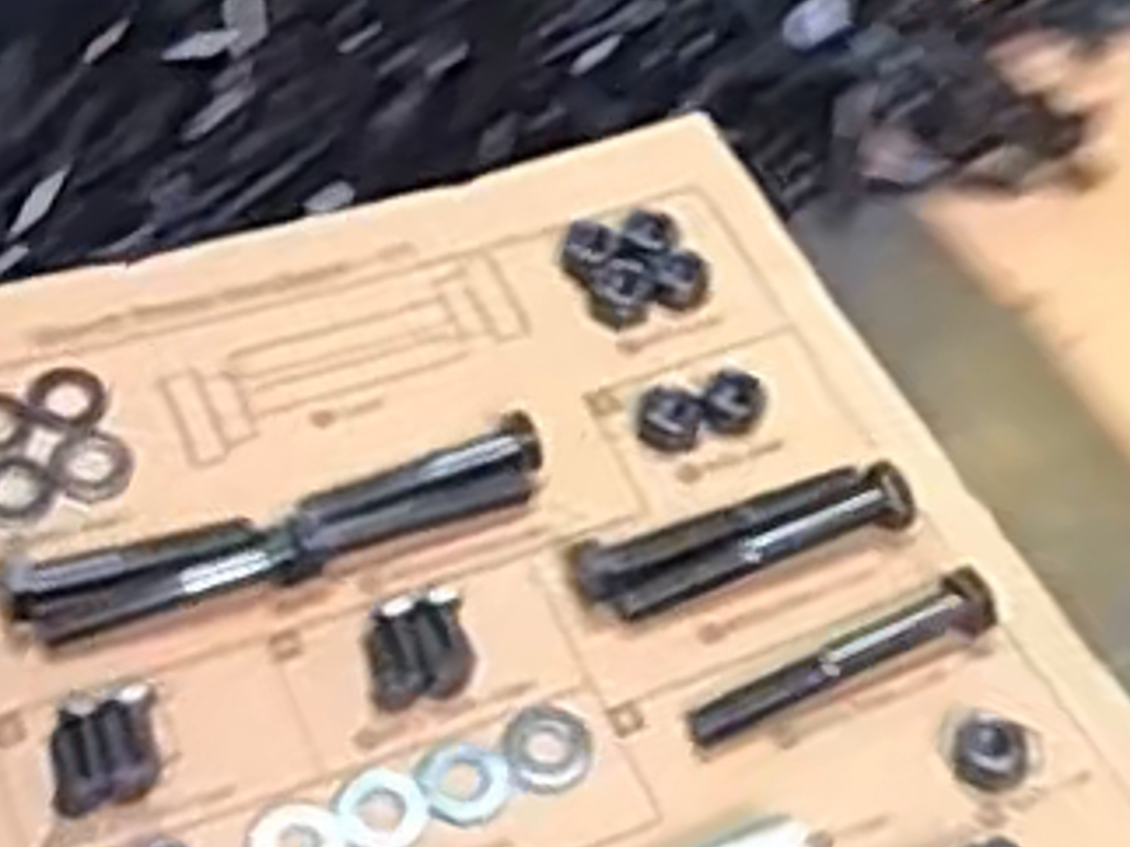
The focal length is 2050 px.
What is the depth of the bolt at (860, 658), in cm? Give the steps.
Edge pixels: (690, 741), (992, 590)
Actual size ~ 7.6 cm
Size in pixels = sqrt((992 - 690)**2 + (741 - 590)**2) = 338 px
Distance = focal length * actual size / size in pixels = 2050 * 7.6 / 338 = 46.1 cm
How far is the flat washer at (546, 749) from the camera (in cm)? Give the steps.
Edge pixels: (499, 748), (594, 748)
Actual size ~ 2.1 cm
Size in pixels = 594 - 499 = 95 px
Distance = focal length * actual size / size in pixels = 2050 * 2.1 / 95 = 45.3 cm
